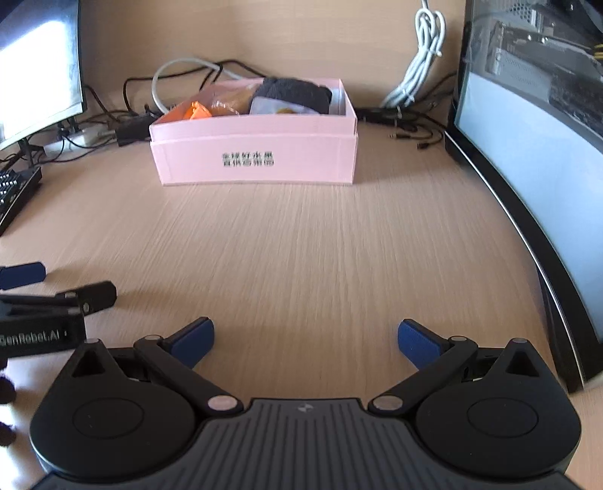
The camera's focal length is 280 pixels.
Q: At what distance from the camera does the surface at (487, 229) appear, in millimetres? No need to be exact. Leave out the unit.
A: 216
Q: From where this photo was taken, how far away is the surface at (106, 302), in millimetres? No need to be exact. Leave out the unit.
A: 153
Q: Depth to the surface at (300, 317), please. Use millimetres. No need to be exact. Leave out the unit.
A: 158
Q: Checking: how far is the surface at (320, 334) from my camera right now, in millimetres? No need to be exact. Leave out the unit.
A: 150
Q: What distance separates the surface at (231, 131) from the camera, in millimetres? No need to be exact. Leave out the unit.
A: 213
